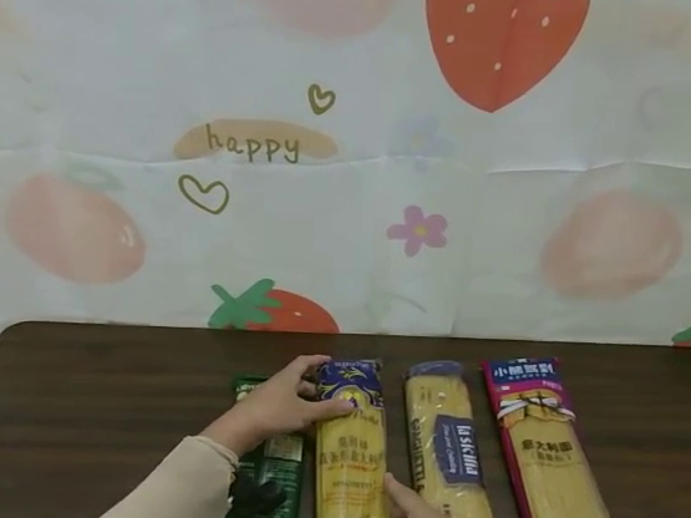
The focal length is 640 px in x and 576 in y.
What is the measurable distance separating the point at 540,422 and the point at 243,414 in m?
0.321

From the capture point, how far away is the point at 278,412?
60.7 centimetres

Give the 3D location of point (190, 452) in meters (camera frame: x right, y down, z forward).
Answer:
(-0.127, 0.176, 0.509)

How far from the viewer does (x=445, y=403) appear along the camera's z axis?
0.690 m

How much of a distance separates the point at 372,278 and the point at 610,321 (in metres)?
0.315

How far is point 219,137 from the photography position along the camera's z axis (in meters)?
0.649

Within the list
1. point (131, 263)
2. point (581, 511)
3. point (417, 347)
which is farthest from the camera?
point (417, 347)

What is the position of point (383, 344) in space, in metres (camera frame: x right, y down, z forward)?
(0.053, 0.131, 0.872)

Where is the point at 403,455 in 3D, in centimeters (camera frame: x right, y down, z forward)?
(6.4, 24.0, 68.3)

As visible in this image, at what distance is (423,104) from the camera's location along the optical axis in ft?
2.070

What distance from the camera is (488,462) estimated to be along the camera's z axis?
26.42 inches

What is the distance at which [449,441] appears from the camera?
646mm

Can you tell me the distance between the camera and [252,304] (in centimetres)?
80.6

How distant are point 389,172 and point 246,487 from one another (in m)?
0.378

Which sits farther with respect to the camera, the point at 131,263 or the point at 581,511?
the point at 131,263

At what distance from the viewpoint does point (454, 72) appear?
606 millimetres

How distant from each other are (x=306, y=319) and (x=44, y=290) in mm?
326

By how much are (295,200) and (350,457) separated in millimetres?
306

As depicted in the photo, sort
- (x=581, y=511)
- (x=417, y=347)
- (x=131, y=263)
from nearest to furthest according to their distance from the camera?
(x=581, y=511) < (x=131, y=263) < (x=417, y=347)

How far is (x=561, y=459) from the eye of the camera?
2.071 ft

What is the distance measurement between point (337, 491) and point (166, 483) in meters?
0.179
